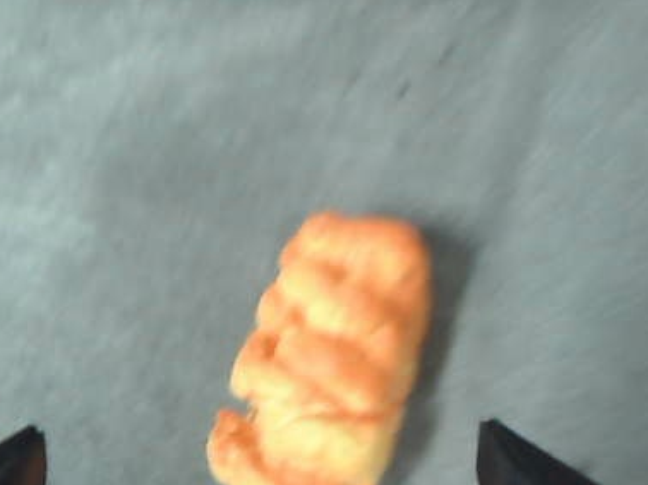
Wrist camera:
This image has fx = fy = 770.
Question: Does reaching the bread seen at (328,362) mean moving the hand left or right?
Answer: Right.

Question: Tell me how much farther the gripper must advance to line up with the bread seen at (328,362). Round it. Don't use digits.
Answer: Twelve centimetres.

